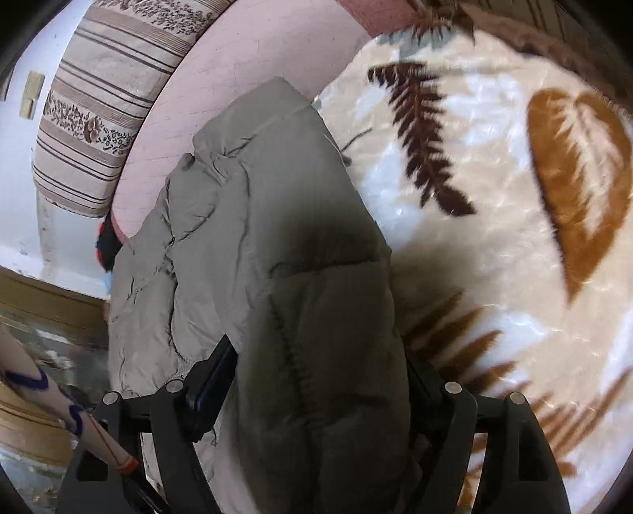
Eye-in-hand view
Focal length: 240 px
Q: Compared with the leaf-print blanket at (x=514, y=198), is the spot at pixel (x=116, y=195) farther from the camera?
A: Yes.
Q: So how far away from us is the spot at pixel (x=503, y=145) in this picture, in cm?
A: Maybe 10.3 centimetres.
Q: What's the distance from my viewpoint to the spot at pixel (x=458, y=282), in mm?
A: Approximately 115 millimetres.
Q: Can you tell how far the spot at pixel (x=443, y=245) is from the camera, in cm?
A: About 12.4 centimetres from the camera.
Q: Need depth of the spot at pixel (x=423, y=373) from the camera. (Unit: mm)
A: The camera is 77 millimetres from the spot at pixel (x=423, y=373).
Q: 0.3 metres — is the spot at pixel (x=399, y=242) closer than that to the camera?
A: Yes.
